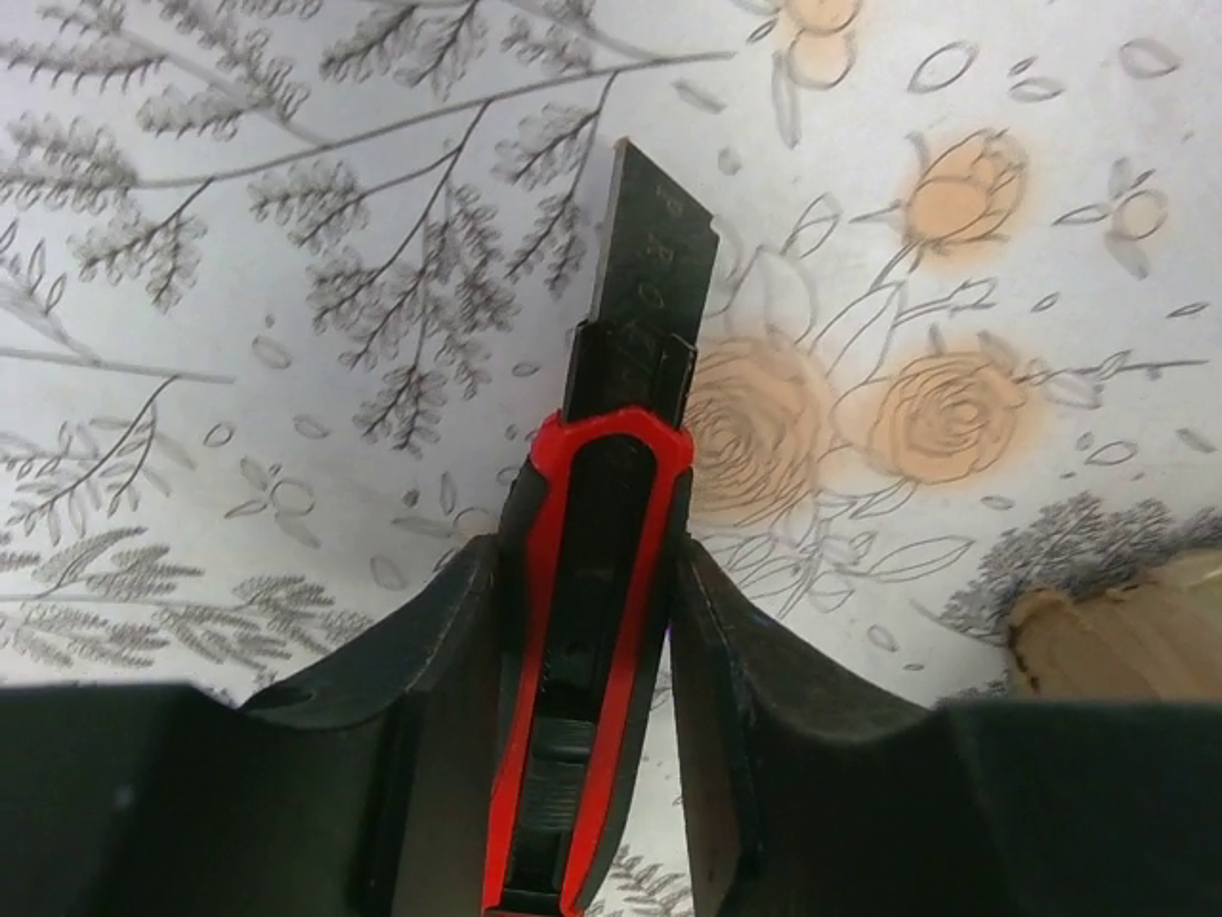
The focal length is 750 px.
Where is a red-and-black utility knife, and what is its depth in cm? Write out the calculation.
Pixel: (596, 511)
Endpoints: (502, 517), (673, 549)
Apparent size = √((673 - 502)² + (549 - 517)²) = 174 px
Real size ≈ 3.0 cm
Depth = focal length · real size / apparent size = 750 · 3.0 / 174 = 12.9 cm
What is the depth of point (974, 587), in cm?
15.4
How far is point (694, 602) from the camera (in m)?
0.110
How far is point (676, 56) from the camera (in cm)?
11.3
